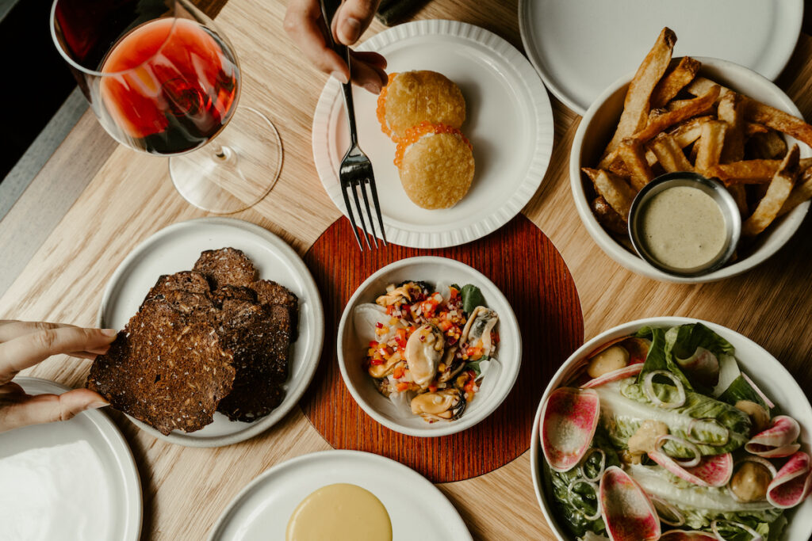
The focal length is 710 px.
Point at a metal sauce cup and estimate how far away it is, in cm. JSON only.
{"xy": [704, 188], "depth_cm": 42.8}
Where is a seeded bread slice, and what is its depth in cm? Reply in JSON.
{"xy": [165, 370], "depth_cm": 47.7}
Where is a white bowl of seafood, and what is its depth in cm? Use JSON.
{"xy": [428, 345], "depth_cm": 46.2}
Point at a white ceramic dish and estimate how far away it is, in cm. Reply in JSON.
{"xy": [486, 127], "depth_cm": 51.3}
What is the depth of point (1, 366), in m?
0.45
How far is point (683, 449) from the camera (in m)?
0.41
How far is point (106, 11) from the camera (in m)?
0.41
